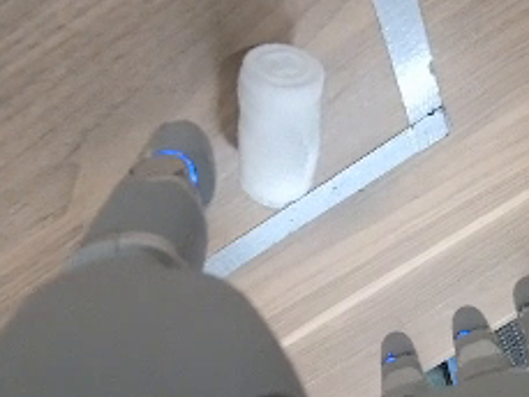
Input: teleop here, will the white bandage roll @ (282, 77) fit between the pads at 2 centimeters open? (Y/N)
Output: N.
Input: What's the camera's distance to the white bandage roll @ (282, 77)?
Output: Roughly 7.2 inches.
